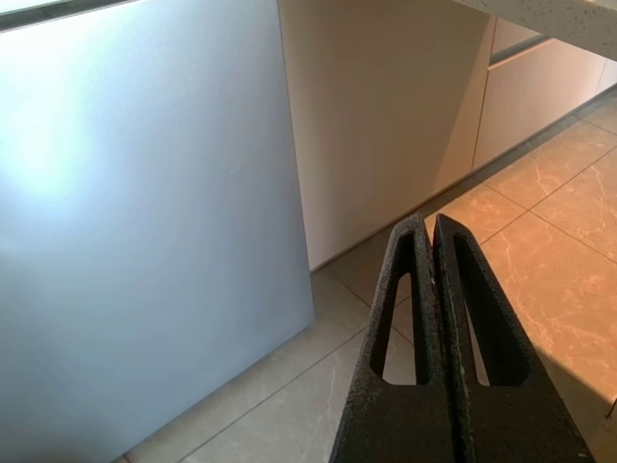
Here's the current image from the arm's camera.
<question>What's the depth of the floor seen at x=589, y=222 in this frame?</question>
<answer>143.3 cm</answer>
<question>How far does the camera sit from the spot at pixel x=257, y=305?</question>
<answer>106.5 cm</answer>
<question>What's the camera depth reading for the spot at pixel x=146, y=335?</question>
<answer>92.0 cm</answer>
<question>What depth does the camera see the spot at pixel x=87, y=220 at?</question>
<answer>74.3 cm</answer>
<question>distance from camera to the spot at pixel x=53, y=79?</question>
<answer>62.7 cm</answer>
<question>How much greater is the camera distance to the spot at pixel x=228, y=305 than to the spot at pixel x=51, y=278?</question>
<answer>25.4 cm</answer>
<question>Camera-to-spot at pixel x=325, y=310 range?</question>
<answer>128.4 cm</answer>
